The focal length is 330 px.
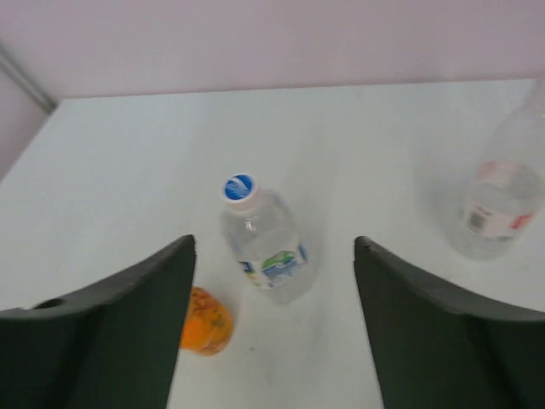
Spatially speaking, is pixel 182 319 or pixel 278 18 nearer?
pixel 182 319

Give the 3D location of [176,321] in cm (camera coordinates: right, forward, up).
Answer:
(-3.7, 12.2, -4.2)

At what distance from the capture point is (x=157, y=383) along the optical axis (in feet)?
0.34

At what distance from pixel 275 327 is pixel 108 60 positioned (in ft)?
1.98

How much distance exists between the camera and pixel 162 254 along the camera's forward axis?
120 mm

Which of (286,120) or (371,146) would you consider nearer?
(371,146)

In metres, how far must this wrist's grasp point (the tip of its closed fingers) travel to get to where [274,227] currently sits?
0.13

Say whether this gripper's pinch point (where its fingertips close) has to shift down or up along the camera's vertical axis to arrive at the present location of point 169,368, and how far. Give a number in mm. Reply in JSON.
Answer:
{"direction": "down", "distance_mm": 39}

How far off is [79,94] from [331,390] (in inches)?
30.93

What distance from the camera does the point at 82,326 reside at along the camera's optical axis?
0.06m

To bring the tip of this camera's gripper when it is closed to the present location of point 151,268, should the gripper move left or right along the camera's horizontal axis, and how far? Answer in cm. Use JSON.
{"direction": "left", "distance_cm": 3.8}

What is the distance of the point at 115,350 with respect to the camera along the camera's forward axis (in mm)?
77

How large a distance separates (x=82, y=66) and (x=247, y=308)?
613mm

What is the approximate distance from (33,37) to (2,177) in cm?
29.4

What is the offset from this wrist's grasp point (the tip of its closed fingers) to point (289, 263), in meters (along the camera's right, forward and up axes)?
(0.013, 0.170, -0.038)

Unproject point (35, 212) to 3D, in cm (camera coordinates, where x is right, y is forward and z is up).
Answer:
(-42.6, 58.1, -1.1)

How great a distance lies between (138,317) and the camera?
8.9 centimetres

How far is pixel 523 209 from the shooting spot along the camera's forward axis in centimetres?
29.0

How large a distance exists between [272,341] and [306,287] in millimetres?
74

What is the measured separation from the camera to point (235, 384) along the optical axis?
14.34 inches

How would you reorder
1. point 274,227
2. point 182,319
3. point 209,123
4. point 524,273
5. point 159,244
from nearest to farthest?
point 182,319 < point 274,227 < point 524,273 < point 159,244 < point 209,123

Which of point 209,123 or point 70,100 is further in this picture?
point 70,100

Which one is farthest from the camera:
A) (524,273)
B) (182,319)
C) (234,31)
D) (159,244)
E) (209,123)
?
(209,123)

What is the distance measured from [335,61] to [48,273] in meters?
0.57

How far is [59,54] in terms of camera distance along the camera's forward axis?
66.4cm

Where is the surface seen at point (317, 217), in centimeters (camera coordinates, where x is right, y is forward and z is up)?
(5.6, 45.6, -1.5)

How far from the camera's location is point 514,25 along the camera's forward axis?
46.3cm
